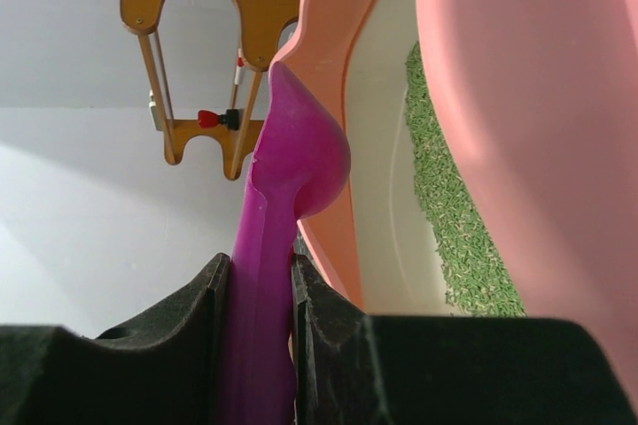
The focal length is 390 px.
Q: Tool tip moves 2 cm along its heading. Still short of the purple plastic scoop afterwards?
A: yep
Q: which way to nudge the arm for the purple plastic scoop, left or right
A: Hmm, right.
